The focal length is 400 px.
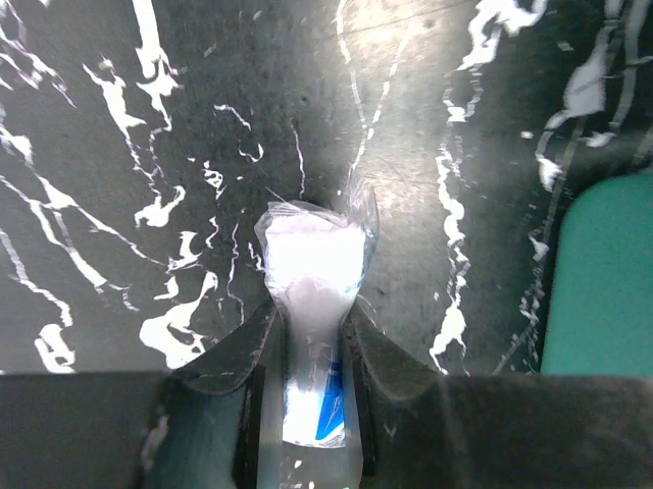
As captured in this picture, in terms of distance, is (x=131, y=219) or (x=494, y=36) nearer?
(x=494, y=36)

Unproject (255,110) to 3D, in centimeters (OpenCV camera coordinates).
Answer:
(-2.1, -4.6, 13.3)

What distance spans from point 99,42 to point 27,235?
7.8 centimetres

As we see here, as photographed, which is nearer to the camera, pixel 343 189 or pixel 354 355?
pixel 354 355

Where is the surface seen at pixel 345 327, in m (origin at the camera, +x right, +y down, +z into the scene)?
(0.007, 0.022, 0.109)

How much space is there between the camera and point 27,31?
0.117 m

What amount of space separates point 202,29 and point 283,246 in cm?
7.0

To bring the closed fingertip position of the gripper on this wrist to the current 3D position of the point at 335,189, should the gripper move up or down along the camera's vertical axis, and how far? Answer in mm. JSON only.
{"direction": "up", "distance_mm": 40}

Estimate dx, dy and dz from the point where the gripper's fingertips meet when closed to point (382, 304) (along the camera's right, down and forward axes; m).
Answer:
(0.029, 0.006, 0.027)

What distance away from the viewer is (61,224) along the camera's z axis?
147 mm

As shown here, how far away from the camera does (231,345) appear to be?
0.092m

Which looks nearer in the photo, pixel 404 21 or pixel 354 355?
pixel 354 355

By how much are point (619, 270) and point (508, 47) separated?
0.082 m

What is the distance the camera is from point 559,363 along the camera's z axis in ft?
0.577

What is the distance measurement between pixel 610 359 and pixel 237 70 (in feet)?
0.531

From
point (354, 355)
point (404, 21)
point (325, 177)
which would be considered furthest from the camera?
point (325, 177)

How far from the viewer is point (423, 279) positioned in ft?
0.563

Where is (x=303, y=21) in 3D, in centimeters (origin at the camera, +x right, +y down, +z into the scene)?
(-0.5, -6.9, 12.1)

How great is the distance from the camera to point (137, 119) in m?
0.132

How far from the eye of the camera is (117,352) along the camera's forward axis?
0.179m

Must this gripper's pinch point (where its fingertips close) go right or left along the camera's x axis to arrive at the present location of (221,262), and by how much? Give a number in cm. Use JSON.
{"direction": "left", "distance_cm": 3.7}

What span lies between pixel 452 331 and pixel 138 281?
14.0 cm

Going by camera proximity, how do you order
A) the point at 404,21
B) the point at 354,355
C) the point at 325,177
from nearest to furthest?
the point at 354,355
the point at 404,21
the point at 325,177

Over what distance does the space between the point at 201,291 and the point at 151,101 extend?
0.076 metres

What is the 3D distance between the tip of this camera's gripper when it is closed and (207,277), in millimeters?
46

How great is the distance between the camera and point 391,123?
0.454 feet

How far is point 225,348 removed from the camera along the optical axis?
8.9cm
